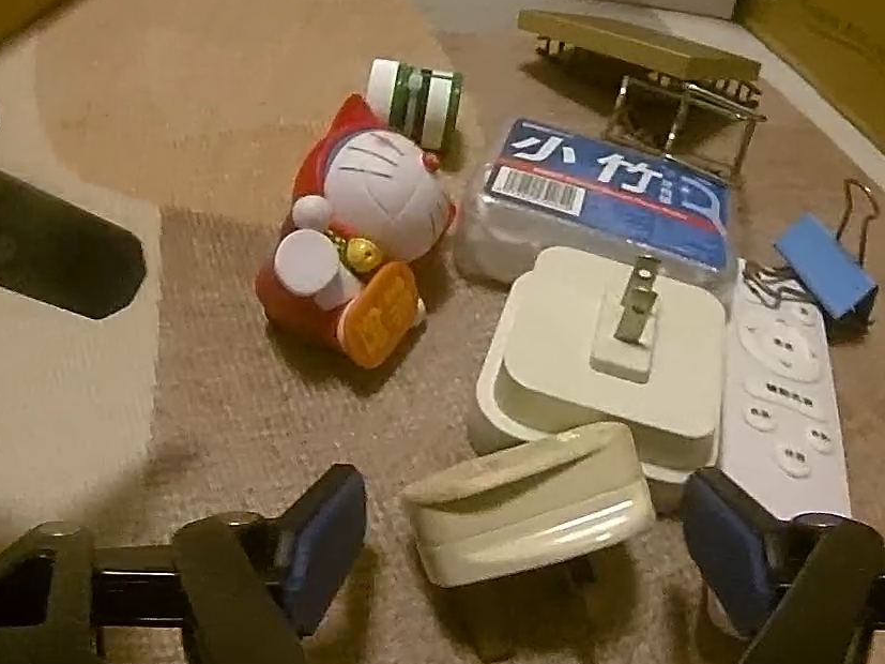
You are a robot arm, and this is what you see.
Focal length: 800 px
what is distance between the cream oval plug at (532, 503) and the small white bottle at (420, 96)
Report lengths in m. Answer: ~0.168m
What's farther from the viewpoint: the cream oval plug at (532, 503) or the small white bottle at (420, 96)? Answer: The small white bottle
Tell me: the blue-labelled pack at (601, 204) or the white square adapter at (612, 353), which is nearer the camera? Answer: The white square adapter
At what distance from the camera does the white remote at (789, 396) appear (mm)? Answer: ~220mm
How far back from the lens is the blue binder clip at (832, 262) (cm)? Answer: ~26.6cm
